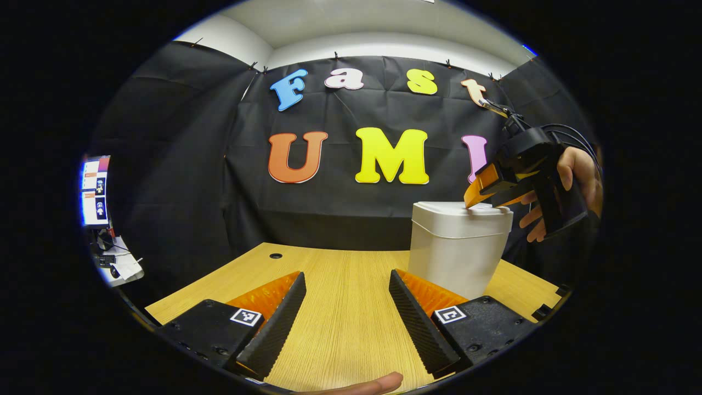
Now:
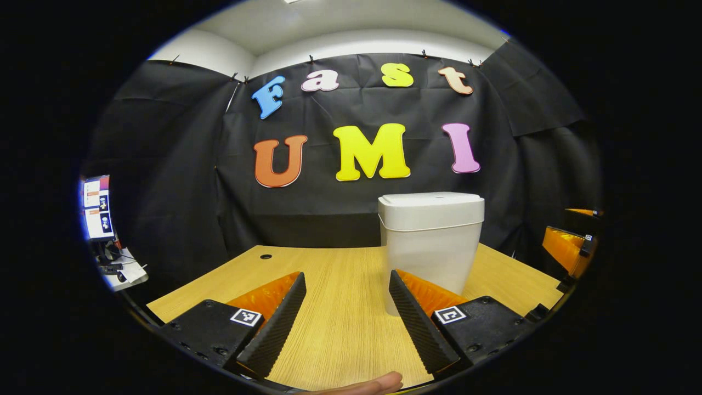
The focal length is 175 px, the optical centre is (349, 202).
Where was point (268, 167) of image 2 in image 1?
[283, 161]
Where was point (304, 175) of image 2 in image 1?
[321, 173]
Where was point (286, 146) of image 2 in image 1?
[304, 142]
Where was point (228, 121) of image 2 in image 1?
[243, 110]
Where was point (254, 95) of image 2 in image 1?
[273, 86]
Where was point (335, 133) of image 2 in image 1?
[358, 133]
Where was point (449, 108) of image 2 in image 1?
[469, 120]
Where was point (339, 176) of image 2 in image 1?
[358, 178]
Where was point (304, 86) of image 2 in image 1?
[327, 82]
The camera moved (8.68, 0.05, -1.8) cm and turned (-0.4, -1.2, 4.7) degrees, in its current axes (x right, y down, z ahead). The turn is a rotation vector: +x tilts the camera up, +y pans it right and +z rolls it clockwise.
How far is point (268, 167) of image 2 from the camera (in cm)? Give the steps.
Same point in image 1: (283, 161)
Lens distortion: too large to triangulate
Depth ≈ 74.6 cm
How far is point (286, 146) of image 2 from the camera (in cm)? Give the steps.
Same point in image 1: (304, 142)
Lens distortion: too large to triangulate
Depth ≈ 74.8 cm
